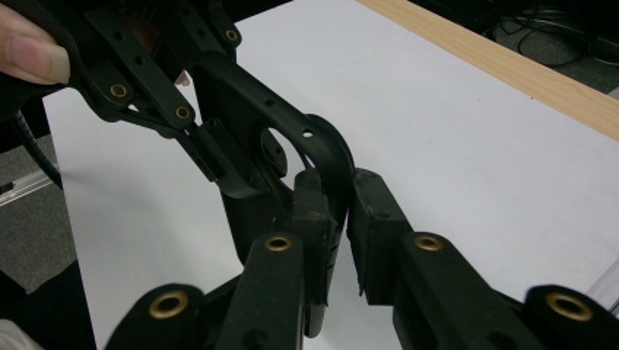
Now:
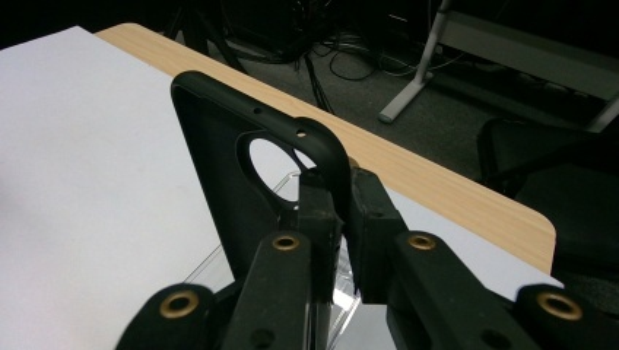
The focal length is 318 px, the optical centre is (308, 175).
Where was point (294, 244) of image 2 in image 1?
on the gripper
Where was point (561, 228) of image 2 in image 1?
out of view
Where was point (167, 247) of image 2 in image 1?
[478, 232]
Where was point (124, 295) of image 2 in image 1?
hidden
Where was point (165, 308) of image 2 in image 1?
on the gripper
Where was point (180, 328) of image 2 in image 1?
on the gripper
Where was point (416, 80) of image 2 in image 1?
out of view
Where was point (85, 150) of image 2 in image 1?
[368, 112]
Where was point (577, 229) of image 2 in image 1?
out of view
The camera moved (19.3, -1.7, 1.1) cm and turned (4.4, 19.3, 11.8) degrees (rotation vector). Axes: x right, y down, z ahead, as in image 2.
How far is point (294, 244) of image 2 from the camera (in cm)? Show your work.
Same point in image 1: it moves with the camera, so can't triangulate
Depth ≈ 7.1 cm
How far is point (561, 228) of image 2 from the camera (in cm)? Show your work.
Same point in image 1: out of view, so can't triangulate
Depth ≈ 60.1 cm
